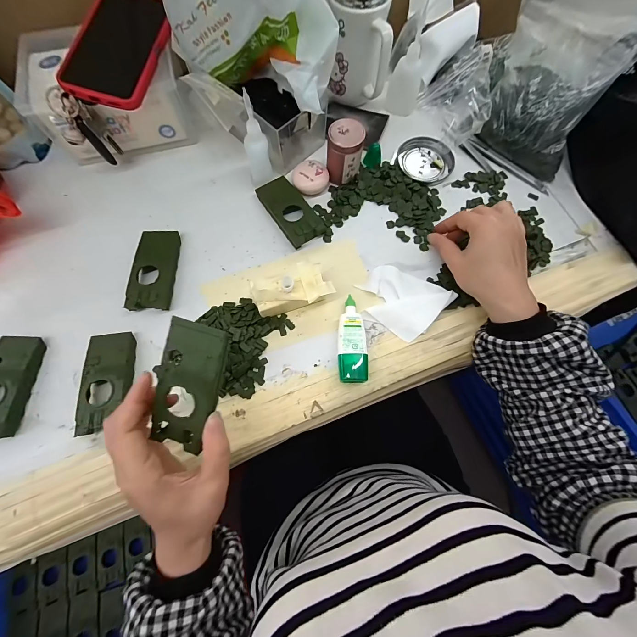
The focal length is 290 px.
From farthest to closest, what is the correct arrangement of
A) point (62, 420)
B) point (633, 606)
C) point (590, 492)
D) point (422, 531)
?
point (62, 420), point (590, 492), point (422, 531), point (633, 606)

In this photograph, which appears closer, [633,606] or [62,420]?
[633,606]

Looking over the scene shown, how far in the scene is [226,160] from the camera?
0.411m

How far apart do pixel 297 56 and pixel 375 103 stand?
174 mm

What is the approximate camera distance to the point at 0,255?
36.0 centimetres

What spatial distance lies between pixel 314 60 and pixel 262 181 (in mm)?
141

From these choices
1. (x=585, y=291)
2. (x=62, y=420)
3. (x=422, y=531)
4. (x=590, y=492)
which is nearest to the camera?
(x=422, y=531)

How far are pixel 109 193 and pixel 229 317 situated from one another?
262mm

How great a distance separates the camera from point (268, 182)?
1.275 feet

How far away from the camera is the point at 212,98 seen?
351 millimetres

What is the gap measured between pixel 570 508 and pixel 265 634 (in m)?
0.276

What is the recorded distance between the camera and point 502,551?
7.32 inches

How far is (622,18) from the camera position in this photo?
325 mm

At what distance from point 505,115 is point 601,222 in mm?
193

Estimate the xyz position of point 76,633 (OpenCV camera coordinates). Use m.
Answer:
(-0.391, 0.509, 0.462)

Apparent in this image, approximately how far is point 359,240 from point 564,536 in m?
0.366

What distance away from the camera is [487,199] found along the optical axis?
394 millimetres

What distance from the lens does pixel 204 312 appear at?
342 mm

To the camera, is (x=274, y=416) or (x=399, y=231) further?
(x=399, y=231)

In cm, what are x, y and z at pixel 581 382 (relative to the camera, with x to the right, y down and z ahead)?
(25.1, 6.2, 27.2)

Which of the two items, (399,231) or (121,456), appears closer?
(121,456)

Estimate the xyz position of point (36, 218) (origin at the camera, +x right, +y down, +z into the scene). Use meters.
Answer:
(-0.375, -0.134, 0.380)

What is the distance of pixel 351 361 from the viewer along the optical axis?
0.303 metres
